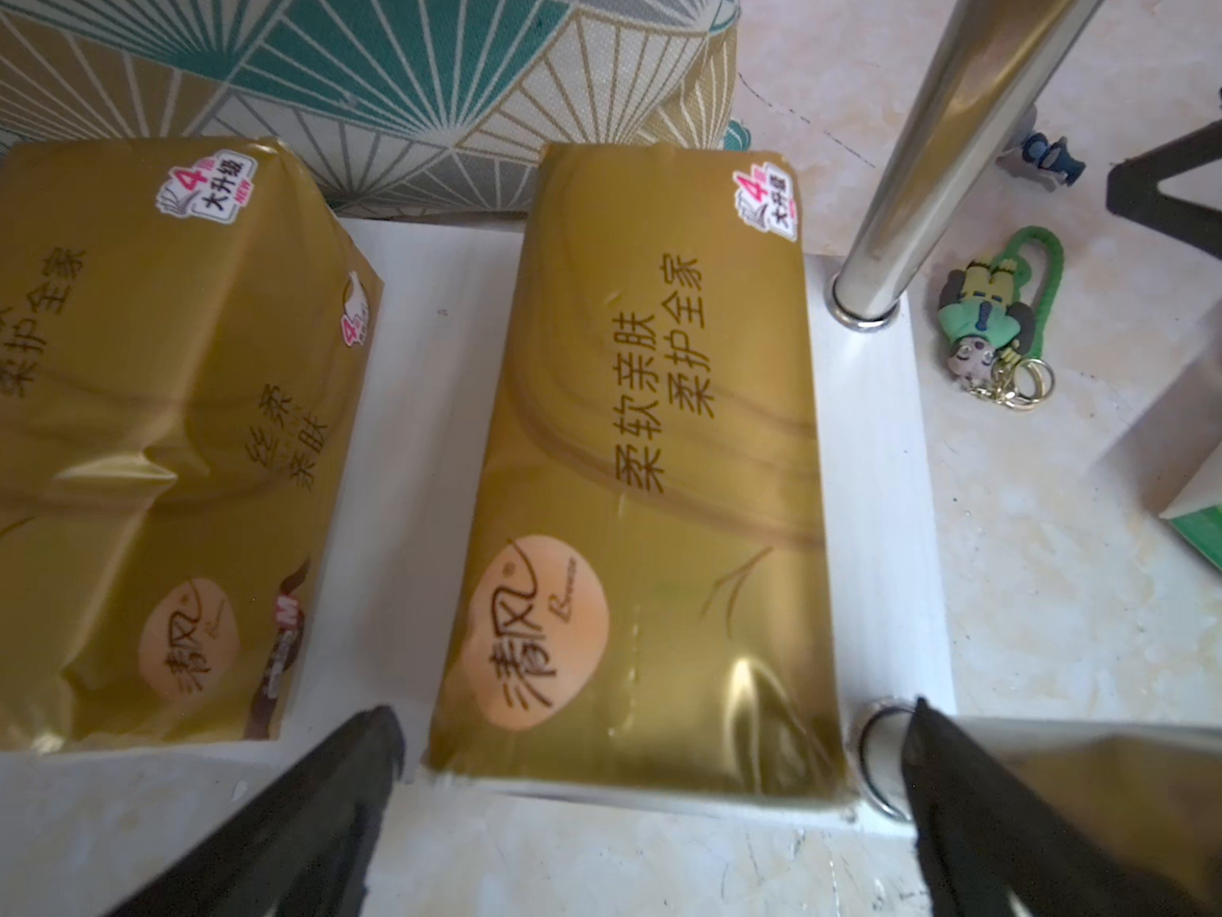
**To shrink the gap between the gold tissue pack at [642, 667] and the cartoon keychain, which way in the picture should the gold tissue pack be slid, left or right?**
right

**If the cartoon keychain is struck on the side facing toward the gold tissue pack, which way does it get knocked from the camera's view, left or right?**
right

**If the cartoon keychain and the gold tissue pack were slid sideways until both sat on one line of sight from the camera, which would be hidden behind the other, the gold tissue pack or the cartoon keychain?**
the cartoon keychain

